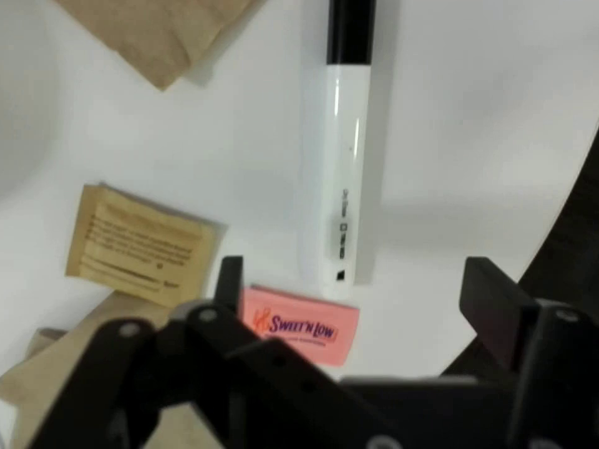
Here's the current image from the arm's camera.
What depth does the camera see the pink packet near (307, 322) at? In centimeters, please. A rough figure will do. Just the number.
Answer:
23
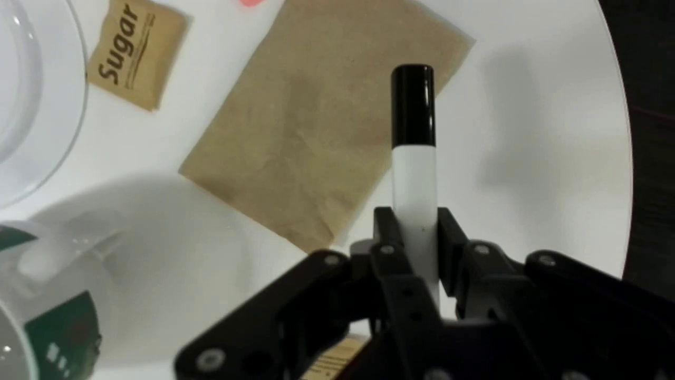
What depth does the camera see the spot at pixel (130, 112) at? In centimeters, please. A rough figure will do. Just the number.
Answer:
24
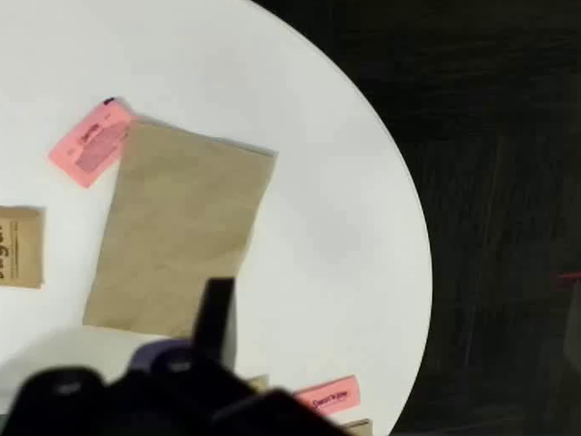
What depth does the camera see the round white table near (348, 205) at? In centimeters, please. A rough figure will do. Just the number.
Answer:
49
